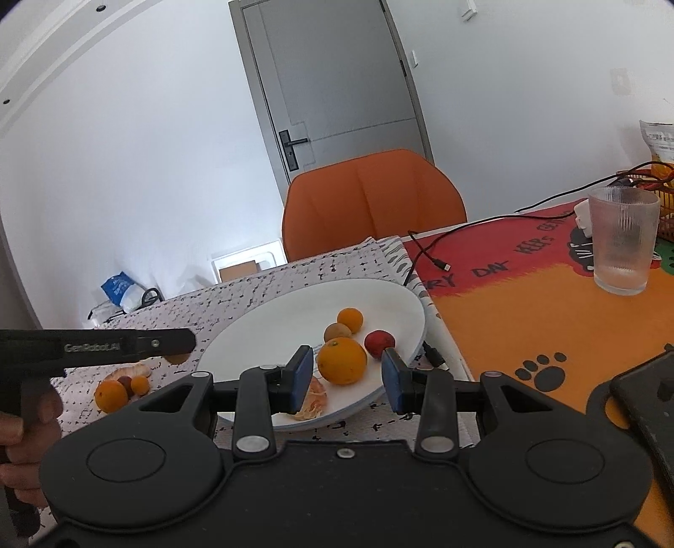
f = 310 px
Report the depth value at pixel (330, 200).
approx. 2.6 ft
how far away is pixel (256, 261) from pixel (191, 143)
approx. 2.7 ft
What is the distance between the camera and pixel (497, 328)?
approx. 0.9 ft
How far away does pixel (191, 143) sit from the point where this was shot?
approx. 5.1 ft
